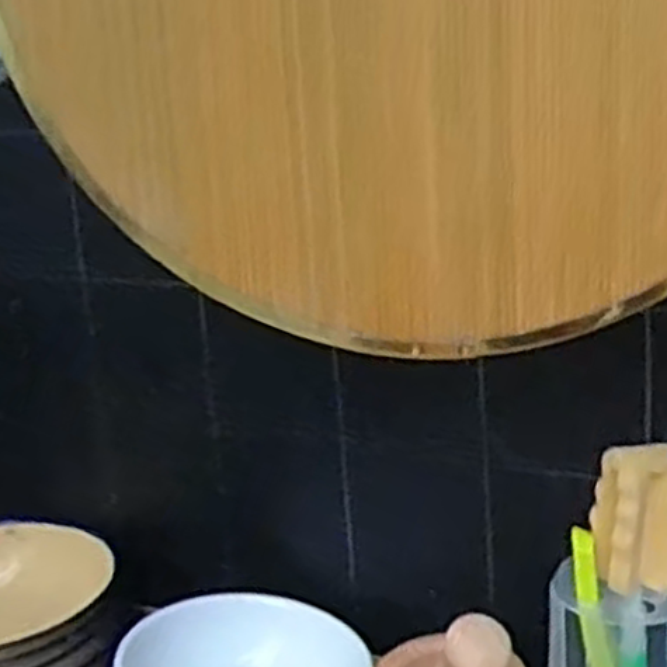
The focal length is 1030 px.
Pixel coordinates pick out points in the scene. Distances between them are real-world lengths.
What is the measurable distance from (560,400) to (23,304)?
436 millimetres

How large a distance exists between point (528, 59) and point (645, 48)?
54 millimetres

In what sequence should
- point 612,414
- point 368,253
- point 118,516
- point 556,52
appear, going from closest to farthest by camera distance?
1. point 556,52
2. point 368,253
3. point 612,414
4. point 118,516

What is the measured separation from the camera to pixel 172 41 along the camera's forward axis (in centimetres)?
51.6

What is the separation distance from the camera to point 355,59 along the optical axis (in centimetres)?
50.3

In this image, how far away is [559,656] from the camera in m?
0.599

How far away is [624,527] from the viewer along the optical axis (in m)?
0.567

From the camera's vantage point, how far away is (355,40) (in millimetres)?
499

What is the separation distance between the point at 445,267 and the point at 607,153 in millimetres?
98

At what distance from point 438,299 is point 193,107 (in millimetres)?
159

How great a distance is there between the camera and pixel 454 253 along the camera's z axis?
0.514 m

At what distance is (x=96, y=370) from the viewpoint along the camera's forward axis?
0.977 metres

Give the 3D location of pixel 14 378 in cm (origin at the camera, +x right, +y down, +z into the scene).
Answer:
(-28.0, 3.8, 95.1)

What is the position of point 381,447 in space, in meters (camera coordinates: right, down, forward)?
(0.034, 0.079, 0.723)

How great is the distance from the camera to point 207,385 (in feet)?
2.578

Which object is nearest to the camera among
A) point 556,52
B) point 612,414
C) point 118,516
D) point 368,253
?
point 556,52

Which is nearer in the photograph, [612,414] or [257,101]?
[257,101]

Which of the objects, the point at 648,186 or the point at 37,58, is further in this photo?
the point at 37,58

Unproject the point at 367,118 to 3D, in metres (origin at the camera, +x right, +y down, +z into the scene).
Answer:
(0.017, -0.107, 0.508)

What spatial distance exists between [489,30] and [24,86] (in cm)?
25.8

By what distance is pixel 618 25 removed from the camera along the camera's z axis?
18.20 inches

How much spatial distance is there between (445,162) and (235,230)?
0.391 feet

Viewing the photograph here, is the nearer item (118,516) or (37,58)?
(37,58)
